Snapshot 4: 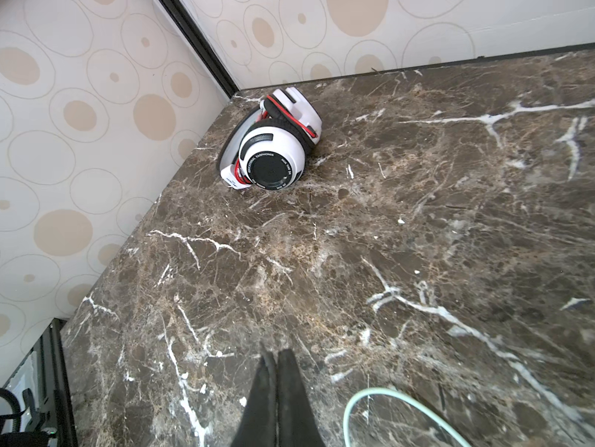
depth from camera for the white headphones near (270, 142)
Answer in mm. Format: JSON {"value_mm": 330}
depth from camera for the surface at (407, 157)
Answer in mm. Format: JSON {"value_mm": 325}
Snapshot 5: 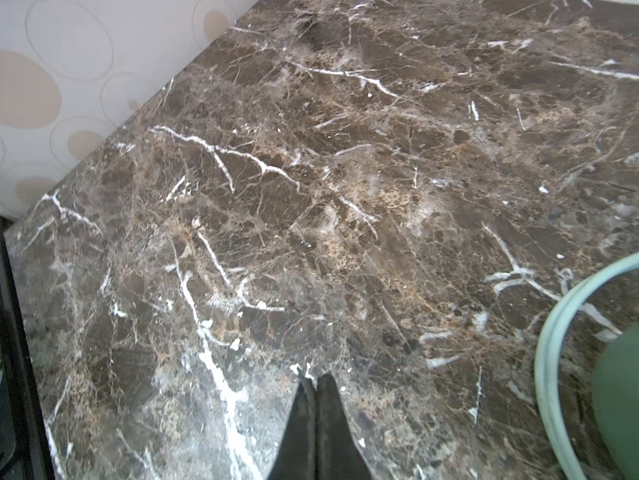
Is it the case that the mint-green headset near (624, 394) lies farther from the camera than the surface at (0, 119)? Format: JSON {"value": false}
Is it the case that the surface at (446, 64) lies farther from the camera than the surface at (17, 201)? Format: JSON {"value": false}
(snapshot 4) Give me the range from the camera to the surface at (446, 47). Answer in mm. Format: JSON {"value_mm": 390}
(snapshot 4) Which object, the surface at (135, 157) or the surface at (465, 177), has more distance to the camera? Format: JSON {"value": "surface at (135, 157)"}
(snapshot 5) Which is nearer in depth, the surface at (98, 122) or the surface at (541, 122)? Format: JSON {"value": "surface at (541, 122)"}
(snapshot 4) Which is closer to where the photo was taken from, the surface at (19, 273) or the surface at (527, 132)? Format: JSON {"value": "surface at (527, 132)"}
